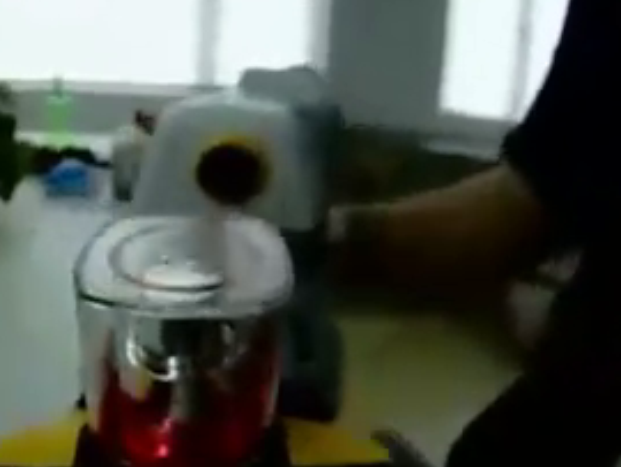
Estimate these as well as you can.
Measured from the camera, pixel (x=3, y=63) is 196.8 centimetres away.
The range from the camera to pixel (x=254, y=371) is 8.7 centimetres.
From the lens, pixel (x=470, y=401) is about 182.5 centimetres away.
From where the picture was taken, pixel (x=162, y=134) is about 17.5 centimetres away.
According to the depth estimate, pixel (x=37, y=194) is 110.5 centimetres from the camera.
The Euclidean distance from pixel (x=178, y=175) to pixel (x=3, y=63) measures 244.2 centimetres.
